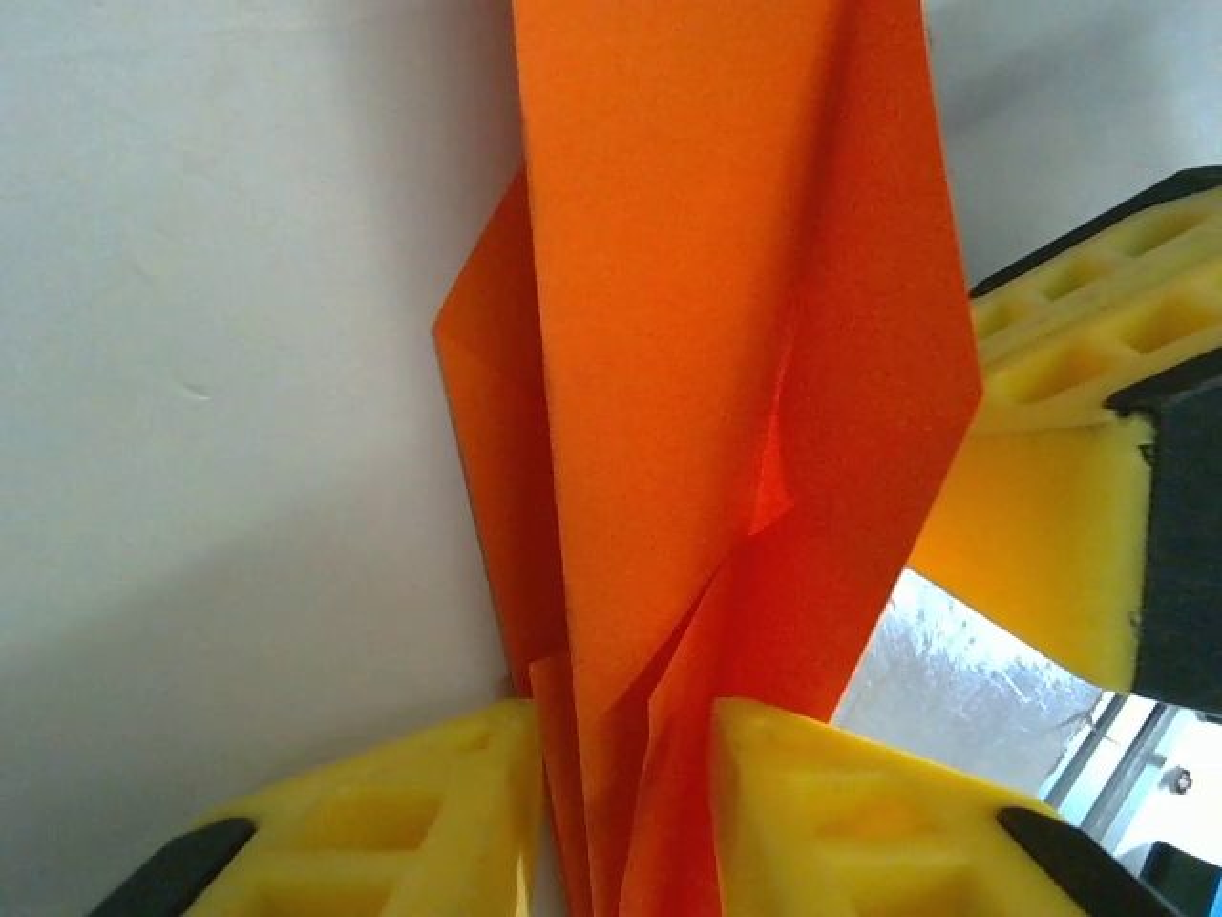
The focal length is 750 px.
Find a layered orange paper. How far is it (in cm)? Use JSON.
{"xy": [707, 344], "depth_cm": 8.7}
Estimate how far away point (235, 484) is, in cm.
7.6
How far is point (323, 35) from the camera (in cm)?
7.5
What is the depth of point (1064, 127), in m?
0.165
